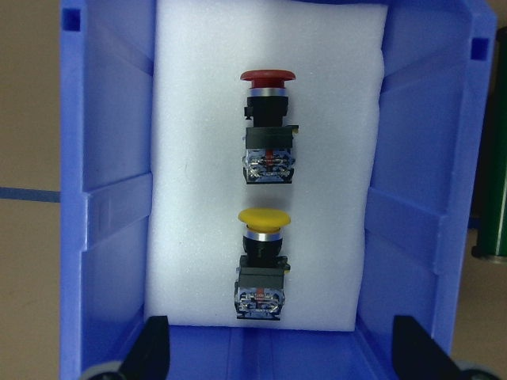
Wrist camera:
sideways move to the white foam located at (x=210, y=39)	Left by 47 mm
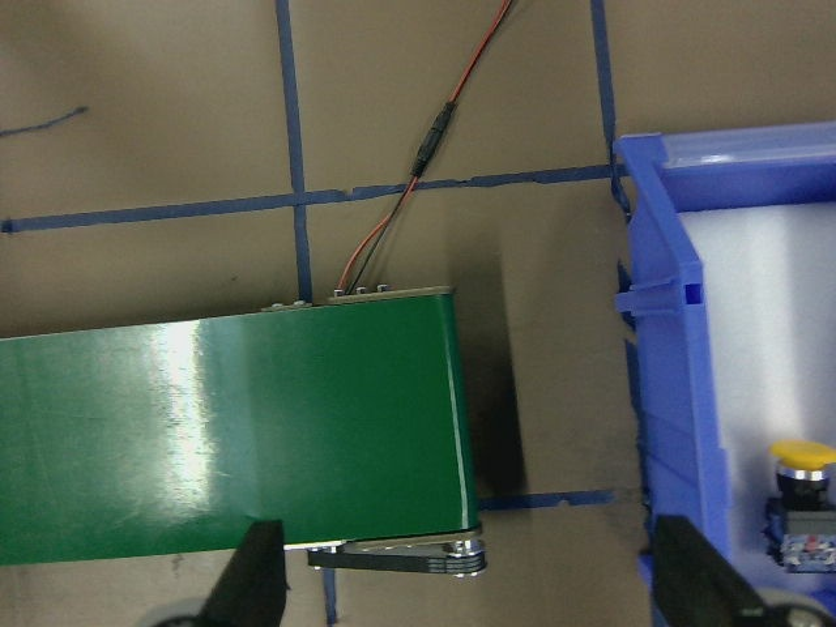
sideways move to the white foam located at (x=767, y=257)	Right by 220 mm
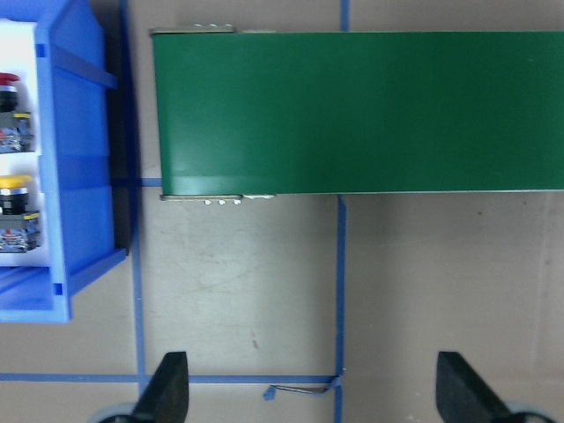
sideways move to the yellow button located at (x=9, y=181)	Left by 287 mm
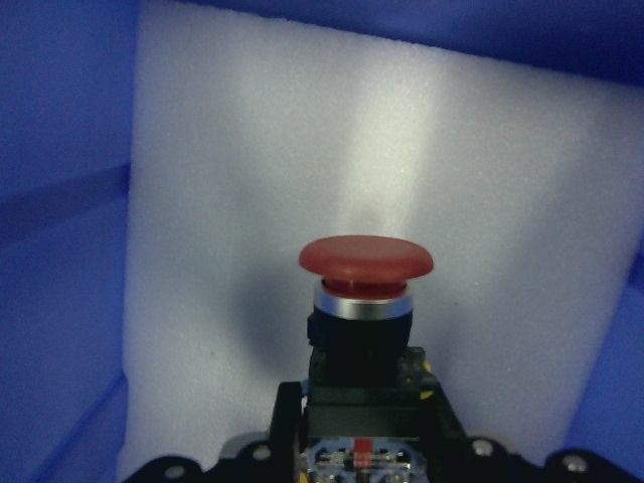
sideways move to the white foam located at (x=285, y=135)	Left by 25 mm
